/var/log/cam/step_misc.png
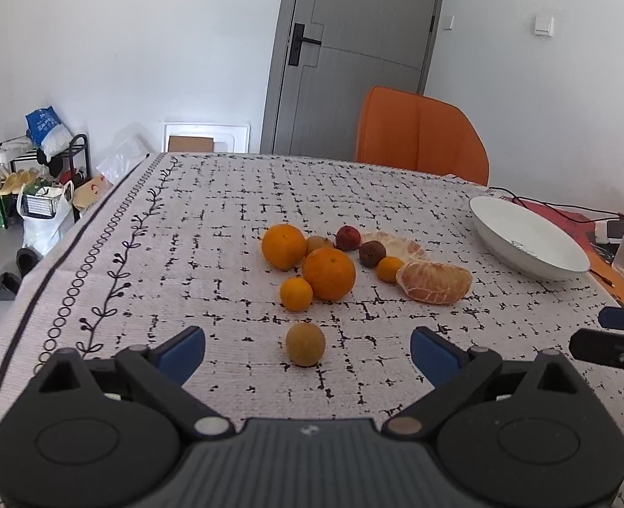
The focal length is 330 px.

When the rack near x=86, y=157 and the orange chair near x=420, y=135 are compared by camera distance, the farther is the rack.
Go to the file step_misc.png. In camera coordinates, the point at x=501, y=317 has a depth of 10.8 inches.
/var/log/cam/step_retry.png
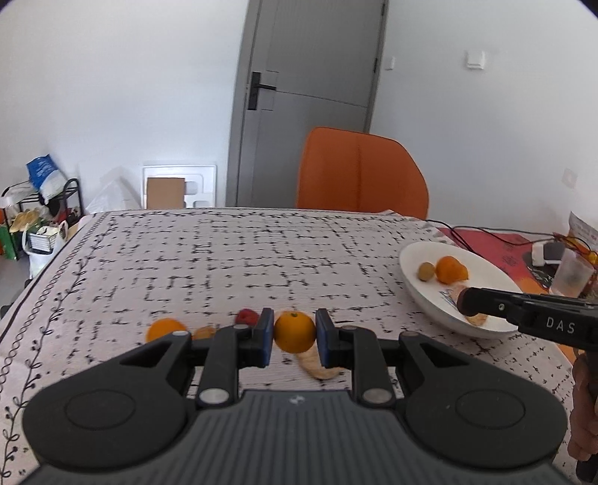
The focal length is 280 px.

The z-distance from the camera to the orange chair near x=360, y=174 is 33.2 inches.
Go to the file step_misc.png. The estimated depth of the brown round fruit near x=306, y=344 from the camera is 7.9 inches.
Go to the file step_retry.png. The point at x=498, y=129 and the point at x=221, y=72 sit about 56.3 inches from each other.
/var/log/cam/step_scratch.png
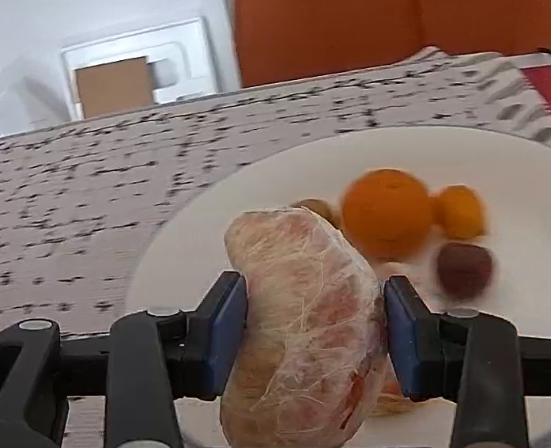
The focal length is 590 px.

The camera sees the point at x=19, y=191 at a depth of 16.4 inches.
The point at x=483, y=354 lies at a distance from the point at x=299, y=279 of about 2.2 inches.
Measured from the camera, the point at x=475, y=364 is 3.1 inches away.
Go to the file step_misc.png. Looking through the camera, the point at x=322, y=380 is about 7.7 inches away.
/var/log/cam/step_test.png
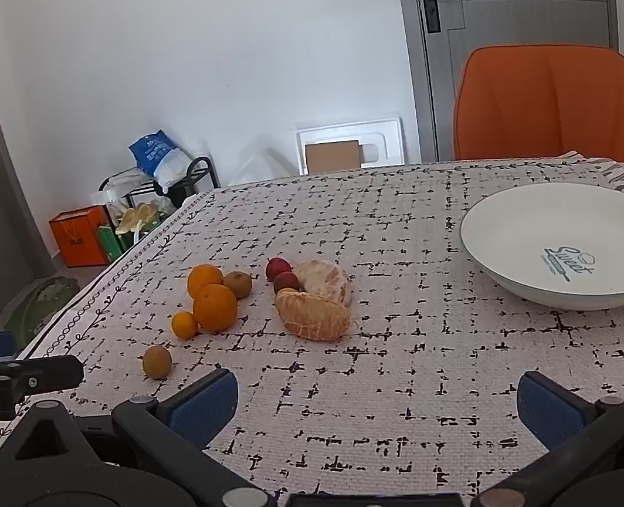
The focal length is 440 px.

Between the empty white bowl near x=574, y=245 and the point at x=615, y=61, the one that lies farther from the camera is the point at x=615, y=61.
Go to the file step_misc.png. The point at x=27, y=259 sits 46.6 inches from the camera.
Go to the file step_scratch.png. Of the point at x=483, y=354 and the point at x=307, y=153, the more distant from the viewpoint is the point at x=307, y=153.
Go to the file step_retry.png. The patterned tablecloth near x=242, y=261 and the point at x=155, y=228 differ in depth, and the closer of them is the patterned tablecloth near x=242, y=261.
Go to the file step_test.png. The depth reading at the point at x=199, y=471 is 2.5 inches.
